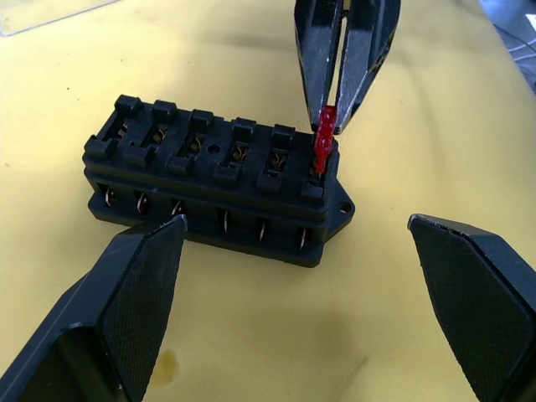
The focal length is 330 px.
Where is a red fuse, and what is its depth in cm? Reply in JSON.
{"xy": [324, 149], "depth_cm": 10.9}
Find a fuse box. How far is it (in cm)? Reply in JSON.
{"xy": [213, 180], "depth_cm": 11.5}
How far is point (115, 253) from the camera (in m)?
0.070
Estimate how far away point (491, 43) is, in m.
0.229
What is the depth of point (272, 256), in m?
0.127
